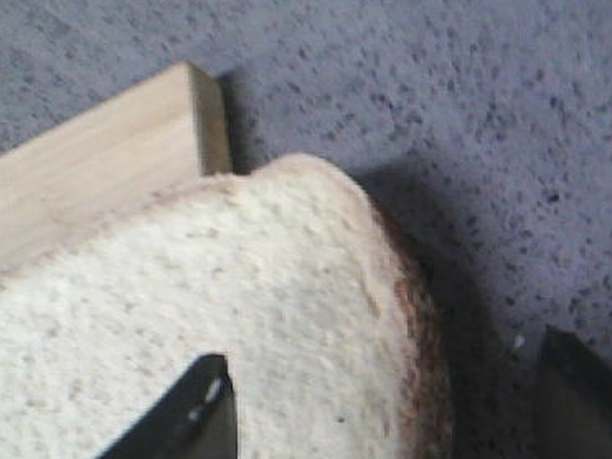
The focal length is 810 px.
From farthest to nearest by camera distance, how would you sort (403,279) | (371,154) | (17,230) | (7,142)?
(7,142) > (17,230) > (371,154) > (403,279)

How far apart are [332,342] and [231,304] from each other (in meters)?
0.028

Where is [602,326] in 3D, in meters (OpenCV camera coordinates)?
(0.065, 0.021, 0.175)

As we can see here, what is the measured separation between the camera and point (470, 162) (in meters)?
0.206

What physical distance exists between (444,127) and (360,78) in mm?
34

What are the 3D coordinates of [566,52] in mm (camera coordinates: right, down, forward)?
(67, -46, 204)

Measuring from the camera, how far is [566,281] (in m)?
0.182

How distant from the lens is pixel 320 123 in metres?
0.236

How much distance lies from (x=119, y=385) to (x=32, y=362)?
0.097 feet

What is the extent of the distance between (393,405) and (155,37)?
178 mm

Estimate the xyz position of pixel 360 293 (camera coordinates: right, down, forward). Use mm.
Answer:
(11, 13, 171)

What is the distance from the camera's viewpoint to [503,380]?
0.182 meters

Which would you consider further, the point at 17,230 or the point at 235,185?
the point at 17,230

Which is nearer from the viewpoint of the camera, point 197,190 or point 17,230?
point 197,190

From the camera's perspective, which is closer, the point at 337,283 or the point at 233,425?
the point at 233,425

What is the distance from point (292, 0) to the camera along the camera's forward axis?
26.1 cm

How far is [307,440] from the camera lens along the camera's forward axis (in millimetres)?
165

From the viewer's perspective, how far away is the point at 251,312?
0.182 metres

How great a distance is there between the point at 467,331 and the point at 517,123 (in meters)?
0.055

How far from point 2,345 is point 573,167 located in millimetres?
149

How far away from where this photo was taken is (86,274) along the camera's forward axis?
0.211 meters

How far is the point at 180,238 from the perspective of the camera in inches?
7.90

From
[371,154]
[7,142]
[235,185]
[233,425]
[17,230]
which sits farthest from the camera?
[7,142]
